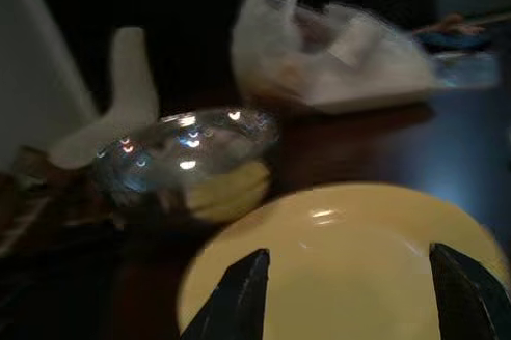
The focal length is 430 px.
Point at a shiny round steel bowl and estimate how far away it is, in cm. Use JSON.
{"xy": [198, 166], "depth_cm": 39.4}
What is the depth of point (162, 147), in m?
0.416
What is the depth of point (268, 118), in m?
0.417
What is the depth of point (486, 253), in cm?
27.8
